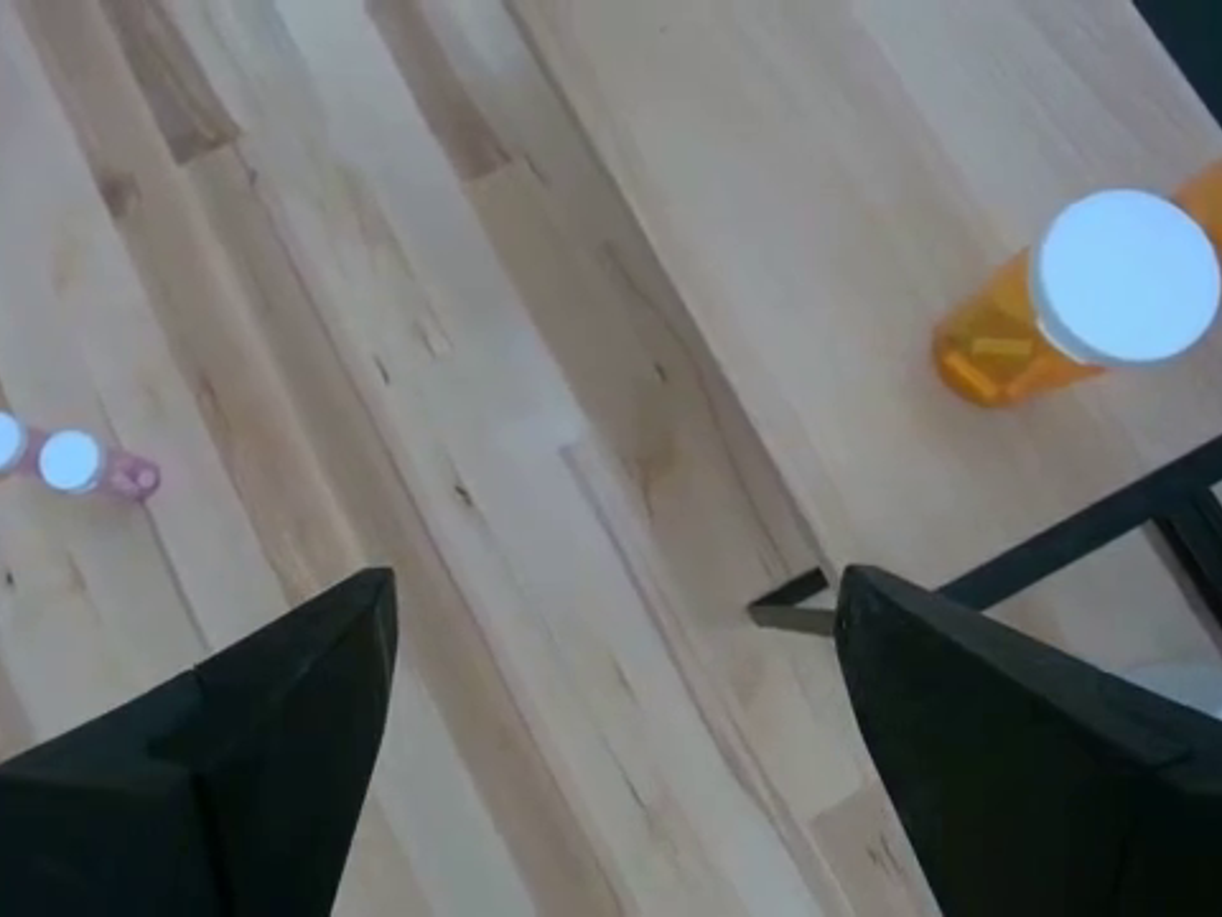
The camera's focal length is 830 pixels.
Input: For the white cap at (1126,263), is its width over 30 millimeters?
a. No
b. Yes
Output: b
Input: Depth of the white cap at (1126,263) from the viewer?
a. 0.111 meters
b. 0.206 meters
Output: b
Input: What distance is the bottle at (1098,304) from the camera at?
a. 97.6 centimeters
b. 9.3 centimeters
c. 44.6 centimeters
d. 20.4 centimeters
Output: d
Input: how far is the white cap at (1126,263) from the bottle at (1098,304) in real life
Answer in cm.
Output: 1.3 centimeters
